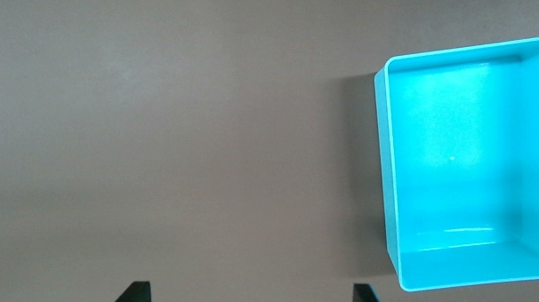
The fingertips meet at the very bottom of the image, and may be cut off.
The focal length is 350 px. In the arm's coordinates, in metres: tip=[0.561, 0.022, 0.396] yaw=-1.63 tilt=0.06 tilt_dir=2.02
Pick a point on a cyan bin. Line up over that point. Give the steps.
Cyan bin: pixel (391, 174)
Spot straight below the gripper: (282, 166)
Offset right in the image: about 0.147 m
Offset up in the image: about 0.003 m
Image right, in the arm's axes = (cos(yaw), sin(yaw)) = (cos(-1.63), sin(-1.63)) = (-0.059, -0.998)
Image up, in the arm's axes = (-sin(yaw), cos(yaw)) = (0.998, -0.059)
Move = offset right * image right + offset up * image up = 0.147 * (-0.059, -0.998) + 0.003 * (0.998, -0.059) = (-0.006, -0.147) m
New position = tip + move = (0.561, 0.022) + (-0.006, -0.147) = (0.555, -0.125) m
Distance to move = sqrt((-0.006)^2 + (-0.147)^2) = 0.147 m
Already lined up (within 0.02 m)? 0.147 >= 0.02, so no
